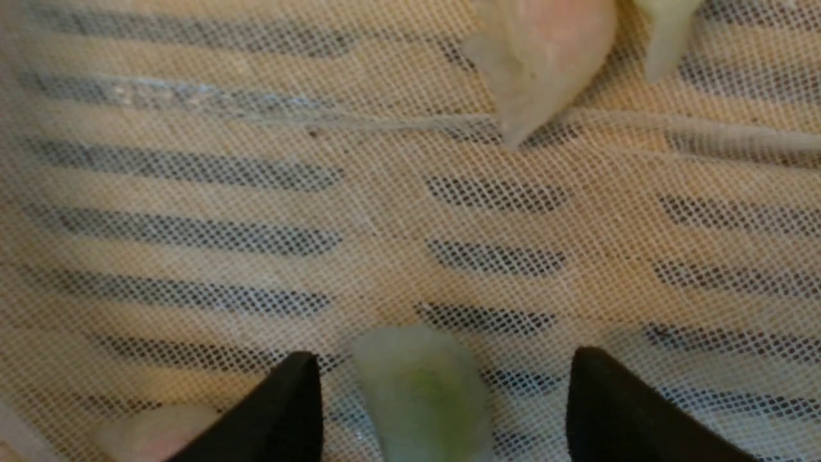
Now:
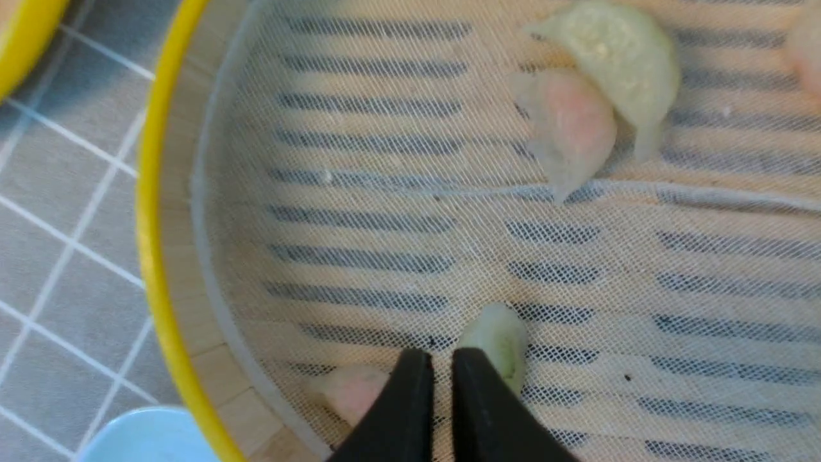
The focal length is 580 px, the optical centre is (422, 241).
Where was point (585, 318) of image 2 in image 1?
[542, 328]
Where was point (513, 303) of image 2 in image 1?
[433, 305]
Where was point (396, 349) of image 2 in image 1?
[247, 377]
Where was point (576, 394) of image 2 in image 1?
[523, 439]
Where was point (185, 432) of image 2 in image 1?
out of view
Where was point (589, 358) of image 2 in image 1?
[544, 388]
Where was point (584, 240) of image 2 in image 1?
[547, 208]
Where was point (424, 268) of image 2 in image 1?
[292, 249]
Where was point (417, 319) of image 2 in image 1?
[281, 330]
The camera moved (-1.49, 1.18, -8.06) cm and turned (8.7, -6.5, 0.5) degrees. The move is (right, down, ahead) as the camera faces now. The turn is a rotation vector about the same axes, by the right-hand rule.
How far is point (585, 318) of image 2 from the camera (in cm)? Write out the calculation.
Match in image 1: (542, 328)
Lens distortion: small
Corrected for the turn = (542, 328) rotated by (-8.7, 6.5, -0.5) degrees = (620, 424)
Shift in y = 424 - 318 = 106 px
Pixels from centre = 424 - 241 = 183 px
Depth = (focal length * move down - pixels from centre * move ahead) / shift = (580 * 1.18 - 183 * (-8.06)) / 106 = (684.4 - (-1474.98)) / 106 = 2159.38 / 106 = 20.4 cm
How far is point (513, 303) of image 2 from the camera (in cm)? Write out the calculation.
Match in image 1: (433, 305)
Lens distortion: small
Corrected for the turn = (433, 305) rotated by (-8.7, 6.5, -0.5) degrees = (502, 397)
Shift in y = 397 - 303 = 94 px
Pixels from centre = 397 - 241 = 156 px
Depth = (focal length * move down - pixels from centre * move ahead) / shift = (580 * 1.18 - 156 * (-8.06)) / 94 = (684.4 - (-1257.36)) / 94 = 1941.76 / 94 = 20.7 cm
